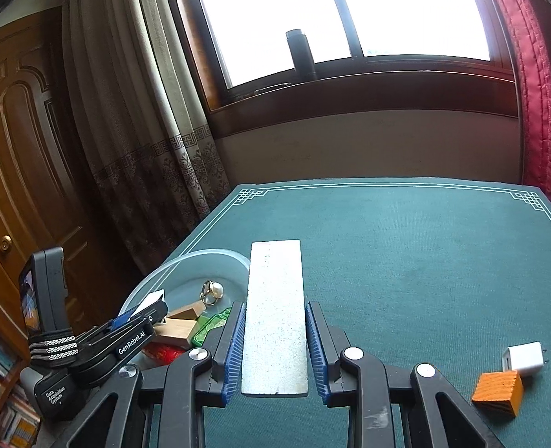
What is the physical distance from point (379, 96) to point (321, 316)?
0.671 meters

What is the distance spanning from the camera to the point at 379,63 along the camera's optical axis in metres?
0.578

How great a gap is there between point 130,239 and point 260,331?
1108mm

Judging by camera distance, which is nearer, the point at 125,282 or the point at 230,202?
the point at 230,202

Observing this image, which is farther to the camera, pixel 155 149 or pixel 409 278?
pixel 155 149

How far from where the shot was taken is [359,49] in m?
0.581

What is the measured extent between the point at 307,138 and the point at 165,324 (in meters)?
0.661

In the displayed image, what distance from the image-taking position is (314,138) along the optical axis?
0.719m

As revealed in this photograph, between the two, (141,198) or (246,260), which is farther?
(141,198)

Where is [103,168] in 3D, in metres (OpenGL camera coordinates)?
(-0.729, 0.255, -0.817)

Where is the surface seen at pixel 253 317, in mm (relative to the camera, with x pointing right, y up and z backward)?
(-11, -44, -109)

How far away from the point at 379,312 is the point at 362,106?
58.7cm

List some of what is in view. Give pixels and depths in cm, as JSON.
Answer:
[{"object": "white rectangular slab", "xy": [274, 322], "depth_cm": 10.6}]

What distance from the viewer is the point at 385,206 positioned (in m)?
0.387

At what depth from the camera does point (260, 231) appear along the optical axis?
433 millimetres

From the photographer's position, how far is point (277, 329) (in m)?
0.103

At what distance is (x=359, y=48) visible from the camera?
0.579m

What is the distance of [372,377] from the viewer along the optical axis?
6.0cm
